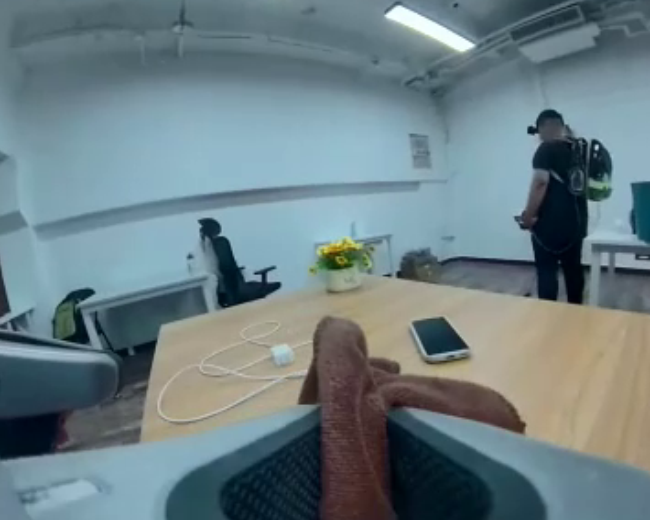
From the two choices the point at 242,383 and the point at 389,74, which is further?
the point at 389,74

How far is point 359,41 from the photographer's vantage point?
293.5cm

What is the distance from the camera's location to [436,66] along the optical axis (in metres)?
3.23

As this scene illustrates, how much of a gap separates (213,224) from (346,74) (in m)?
2.71

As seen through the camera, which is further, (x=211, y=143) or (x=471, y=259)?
(x=471, y=259)

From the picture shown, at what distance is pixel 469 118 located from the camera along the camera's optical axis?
3778 millimetres

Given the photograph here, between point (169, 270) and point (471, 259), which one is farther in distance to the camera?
point (471, 259)

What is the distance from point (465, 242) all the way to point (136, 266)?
4566mm

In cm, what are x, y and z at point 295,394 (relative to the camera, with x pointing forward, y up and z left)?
(38.2, -19.6, 4.6)

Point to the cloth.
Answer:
[354,420]

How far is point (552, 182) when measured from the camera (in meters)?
1.26

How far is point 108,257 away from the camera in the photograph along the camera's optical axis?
7.817 feet

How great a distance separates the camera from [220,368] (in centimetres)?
49.5

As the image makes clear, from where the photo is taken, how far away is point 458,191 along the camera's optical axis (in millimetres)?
4218

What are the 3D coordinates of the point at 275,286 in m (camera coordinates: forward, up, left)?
(2.659, -0.255, 0.479)

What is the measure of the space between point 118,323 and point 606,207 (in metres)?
5.52

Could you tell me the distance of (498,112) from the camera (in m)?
3.32

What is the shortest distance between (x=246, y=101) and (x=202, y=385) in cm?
316.3
